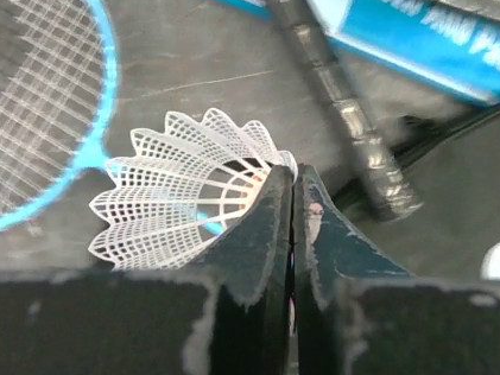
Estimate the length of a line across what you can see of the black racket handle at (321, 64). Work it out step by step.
Physical size ≈ 2.2 cm
Edges: (303, 75), (336, 57)
Apparent size = √((336 - 303)² + (75 - 57)²) = 38 px
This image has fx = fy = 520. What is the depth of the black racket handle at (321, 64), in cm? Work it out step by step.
Depth = focal length × physical size / apparent size = 520 × 2.2 / 38 = 30.1 cm
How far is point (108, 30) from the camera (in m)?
0.307
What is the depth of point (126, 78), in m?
0.331
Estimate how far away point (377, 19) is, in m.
0.336
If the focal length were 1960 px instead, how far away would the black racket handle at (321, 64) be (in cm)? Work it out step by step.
Depth = focal length × physical size / apparent size = 1960 × 2.2 / 38 = 113.5 cm
